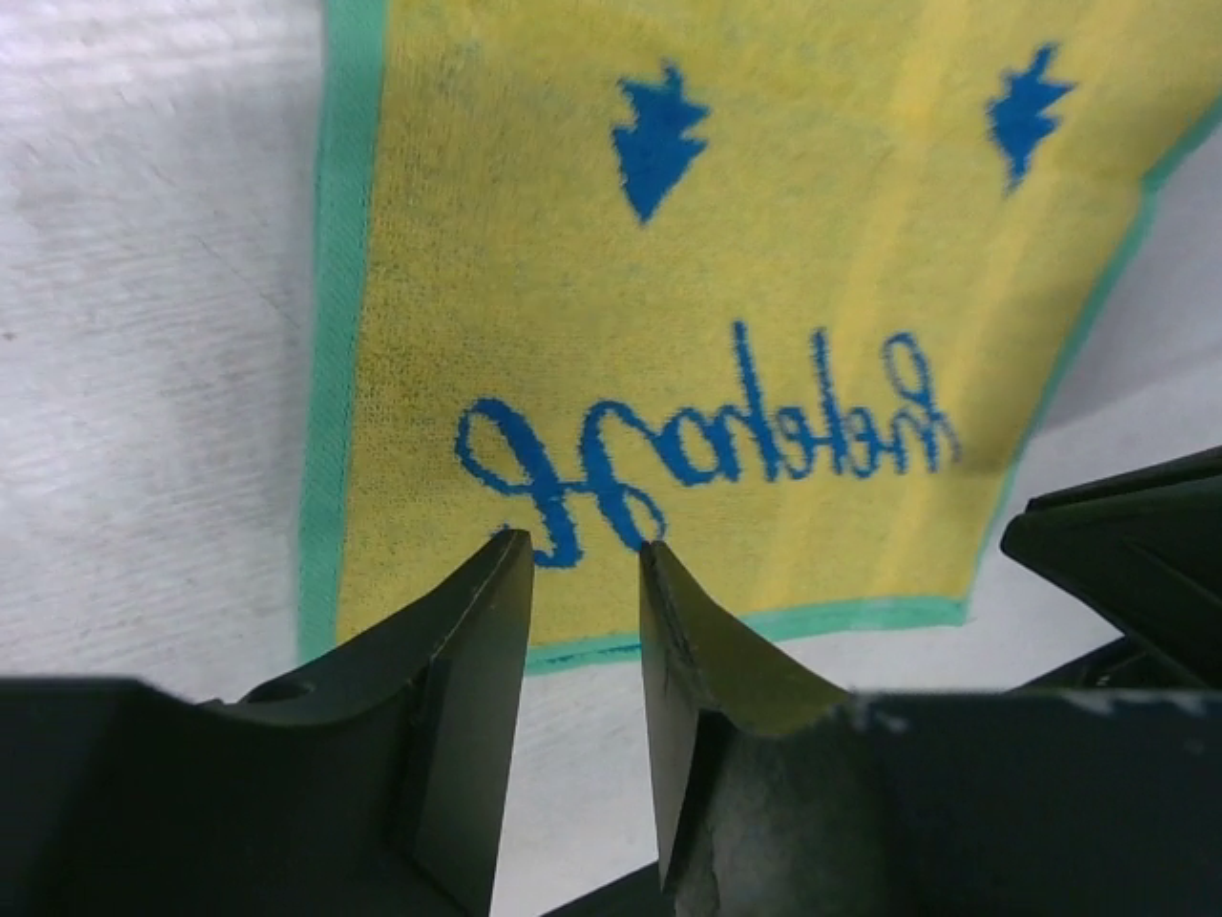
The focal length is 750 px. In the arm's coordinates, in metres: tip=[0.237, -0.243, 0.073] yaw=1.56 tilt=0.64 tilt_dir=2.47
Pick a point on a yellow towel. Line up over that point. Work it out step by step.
Yellow towel: at (728, 281)
Where the gripper would land: (501, 457)
Error right in the image: about 0.064 m
Error up in the image: about 0.042 m
Image right, in the arm's axes = (cos(yaw), sin(yaw)) = (cos(1.56), sin(1.56)) = (0.011, 1.000)
Image up, in the arm's axes = (-sin(yaw), cos(yaw)) = (-1.000, 0.011)
Move = error right * image right + error up * image up = 0.064 * (0.011, 1.000) + 0.042 * (-1.000, 0.011) = (-0.041, 0.064) m
Target = tip + move = (0.237, -0.243) + (-0.041, 0.064) = (0.196, -0.179) m
Length of the move = sqrt((-0.041)^2 + 0.064^2) = 0.076 m
Lined up before the move (within 0.02 m)? 0.076 >= 0.02, so no
